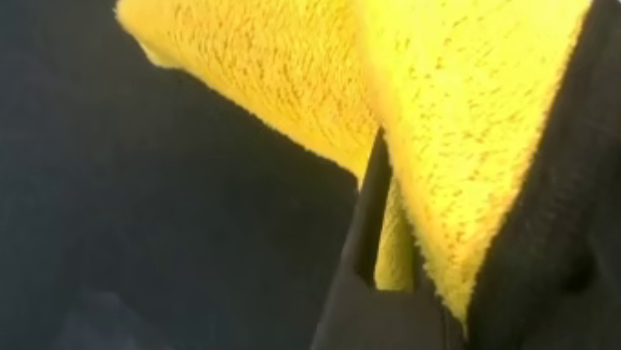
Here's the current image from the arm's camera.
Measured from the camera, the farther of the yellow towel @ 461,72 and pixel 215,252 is pixel 215,252.
